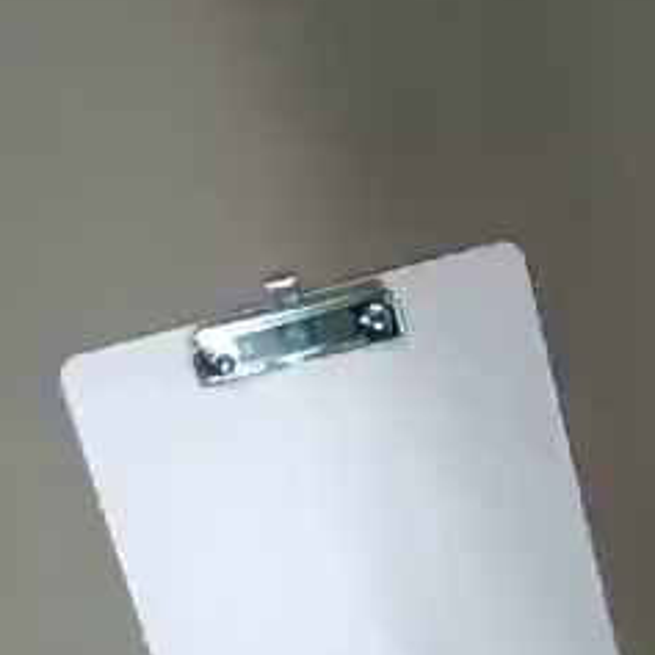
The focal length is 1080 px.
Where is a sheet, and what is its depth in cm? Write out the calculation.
Pixel: (349, 587)
Endpoints: (150, 646), (588, 529)
Span in the image = √((588 - 150)² + (646 - 529)²) = 453 px
Physical span ≈ 22.2 cm
Depth = focal length × physical span / span in the image = 1080 × 22.2 / 453 = 52.9 cm
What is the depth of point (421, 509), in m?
0.522
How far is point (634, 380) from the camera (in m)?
0.516
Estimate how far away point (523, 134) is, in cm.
49.3
